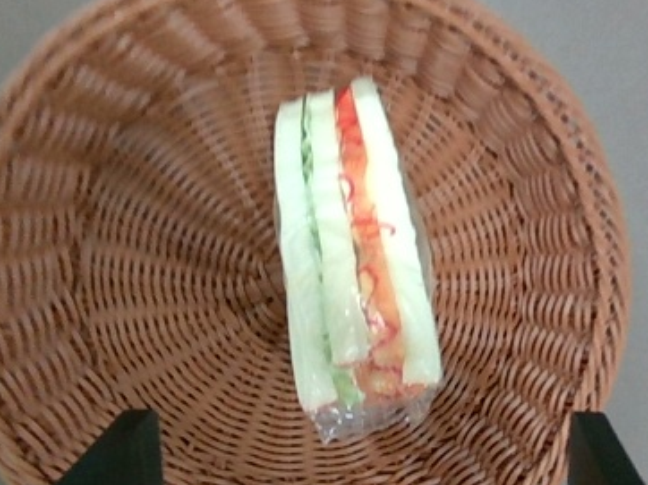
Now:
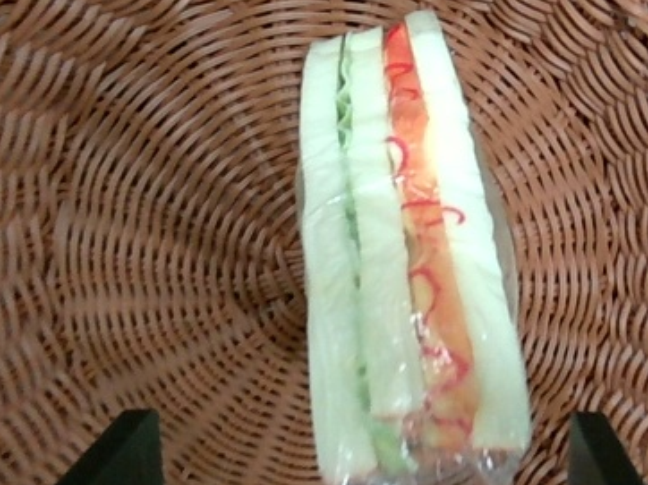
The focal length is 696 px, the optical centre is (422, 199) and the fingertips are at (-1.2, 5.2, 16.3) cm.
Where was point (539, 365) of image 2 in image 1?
[467, 346]
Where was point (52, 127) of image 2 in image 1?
[79, 176]
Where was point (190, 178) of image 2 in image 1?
[189, 210]
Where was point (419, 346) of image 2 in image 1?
[363, 316]
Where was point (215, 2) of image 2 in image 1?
[204, 74]
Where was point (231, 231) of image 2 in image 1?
[222, 251]
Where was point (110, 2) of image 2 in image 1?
[125, 78]
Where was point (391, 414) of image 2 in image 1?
[345, 362]
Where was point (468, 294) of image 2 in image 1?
[397, 282]
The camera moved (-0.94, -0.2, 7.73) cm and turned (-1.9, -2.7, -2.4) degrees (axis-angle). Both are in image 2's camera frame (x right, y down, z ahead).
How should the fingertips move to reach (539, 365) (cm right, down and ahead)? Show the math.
Same point in image 1: (467, 346)
Lens distortion: small
Without the rotation = (467, 346) rotated by (1.9, 2.7, 2.4) degrees = (494, 325)
Shift in x = 494 − 539 = -45 px
Pixels from centre = 494 − 422 = 72 px
Depth = (focal length × move right − pixels from centre × move ahead) ÷ shift = (696 × (-0.94) − 72 × 7.73) ÷ (-45) = (-654.24 − 556.56) ÷ (-45) = -1210.8 ÷ (-45) = 26.9 cm
Right of the camera = (x − centre x) × depth ÷ focal length = (539 − 422) × 26.9 ÷ 696 = 4.5 cm
Down from the camera = (y − centre y) × depth ÷ focal length = (365 − 199) × 26.9 ÷ 696 = 6.4 cm
From the fingertips = (right, down, depth) − fingertips = (4.5, 6.4, 26.9) − (-1.2, 5.2, 16.3) = (5.7, 1.2, 10.6) cm
Would the fingertips close on that exact spot? no
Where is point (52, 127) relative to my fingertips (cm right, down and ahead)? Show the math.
Same point in image 1: (79, 176)
Lens distortion: small
Without the rotation = (79, 176) rotated by (1.9, 2.7, 2.4) degrees = (120, 140)
Shift in x = 120 − 52 = 68 px
Pixels from centre = 120 − 422 = -302 px
Depth = (focal length × move right − pixels from centre × move ahead) ÷ shift = (696 × (-0.94) − (-302) × 7.73) ÷ 68 = (-654.24 − (-2334.46)) ÷ 68 = 1680.22 ÷ 68 = 24.7 cm
Right of the camera = (x − centre x) × depth ÷ focal length = (52 − 422) × 24.7 ÷ 696 = -13.1 cm
Down from the camera = (y − centre y) × depth ÷ focal length = (127 − 199) × 24.7 ÷ 696 = -2.6 cm
From the fingertips = (right, down, depth) − fingertips = (-13.1, -2.6, 24.7) − (-1.2, 5.2, 16.3) = (-11.9, -7.8, 8.4) cm
Would the fingertips close on that exact spot? no
